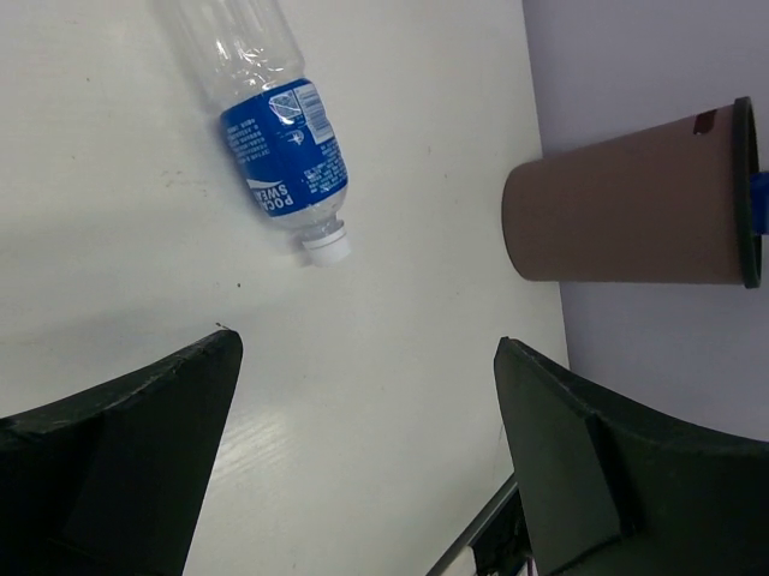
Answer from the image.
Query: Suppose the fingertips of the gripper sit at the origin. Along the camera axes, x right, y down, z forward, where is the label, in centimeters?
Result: [-5.4, -10.8, 12.0]
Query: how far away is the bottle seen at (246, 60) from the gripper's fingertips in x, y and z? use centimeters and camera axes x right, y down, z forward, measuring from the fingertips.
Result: [-7.1, -14.7, 11.4]
